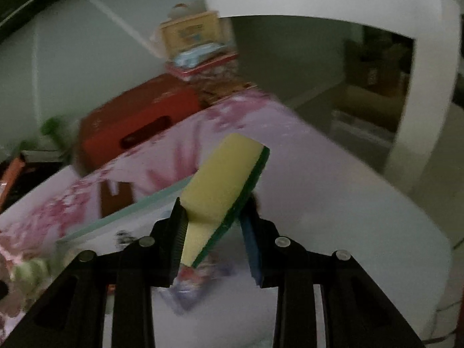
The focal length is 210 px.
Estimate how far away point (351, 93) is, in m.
0.495
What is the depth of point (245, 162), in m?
0.114
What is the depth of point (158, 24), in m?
0.622
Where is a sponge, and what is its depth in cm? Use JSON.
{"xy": [214, 197], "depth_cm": 10.5}
